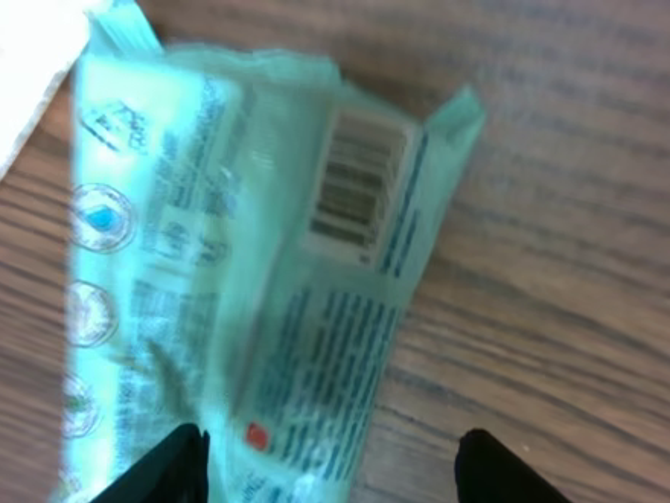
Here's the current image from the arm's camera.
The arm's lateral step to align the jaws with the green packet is 0.7 inches to the left.
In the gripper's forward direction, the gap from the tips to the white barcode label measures 1.1 inches.
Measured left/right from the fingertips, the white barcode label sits 0.2 inches to the right.
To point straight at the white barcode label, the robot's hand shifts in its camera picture up.
